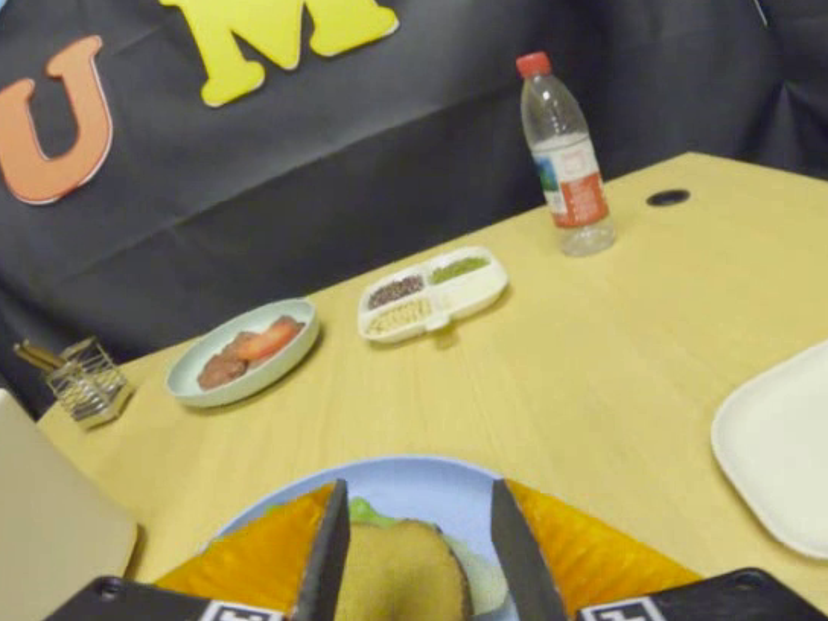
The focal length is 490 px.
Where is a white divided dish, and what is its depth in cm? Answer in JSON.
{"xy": [449, 297], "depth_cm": 51.0}
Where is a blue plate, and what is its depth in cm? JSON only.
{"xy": [428, 487], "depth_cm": 24.3}
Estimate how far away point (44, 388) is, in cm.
79.3
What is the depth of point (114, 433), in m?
0.480
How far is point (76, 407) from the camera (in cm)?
49.8
